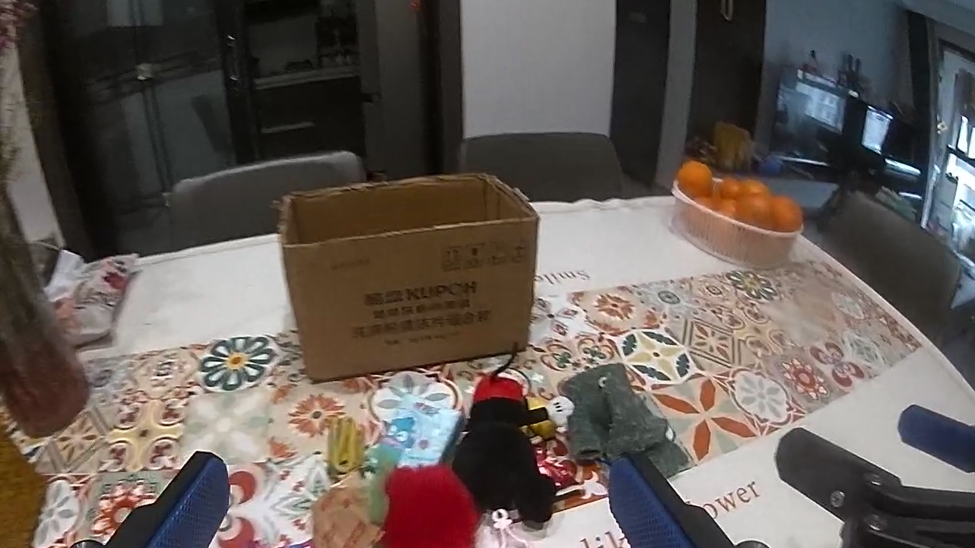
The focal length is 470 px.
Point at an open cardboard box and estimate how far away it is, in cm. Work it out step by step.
Position in the image: (413, 281)
Edge pixels: (287, 290), (537, 256)
Apparent size = sqrt((537 - 287)^2 + (290 - 256)^2) = 252 px
Real size ≈ 22.7 cm
Depth = focal length * real size / apparent size = 470 * 22.7 / 252 = 42.3 cm
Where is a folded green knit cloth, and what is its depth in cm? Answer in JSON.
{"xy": [614, 423], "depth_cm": 34.8}
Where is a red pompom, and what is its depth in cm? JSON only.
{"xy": [430, 522], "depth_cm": 27.7}
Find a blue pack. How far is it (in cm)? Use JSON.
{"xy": [419, 427], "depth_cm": 35.3}
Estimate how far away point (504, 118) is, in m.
1.51
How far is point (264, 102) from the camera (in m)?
2.98
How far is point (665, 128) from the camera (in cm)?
262.6
